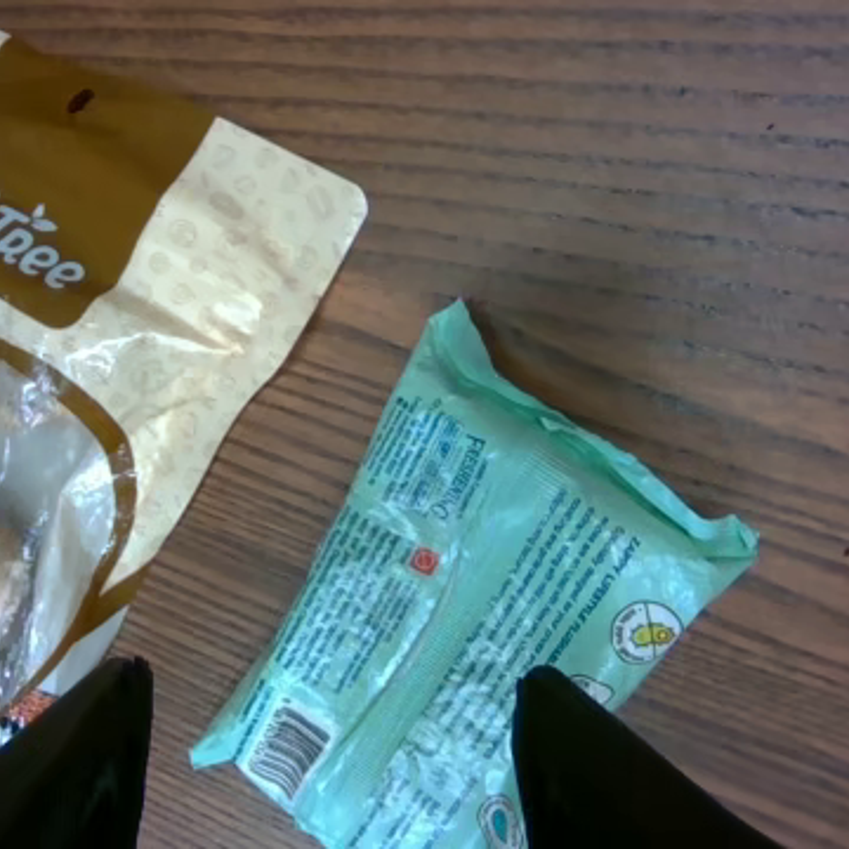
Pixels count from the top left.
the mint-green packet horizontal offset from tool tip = 3.5 centimetres right.
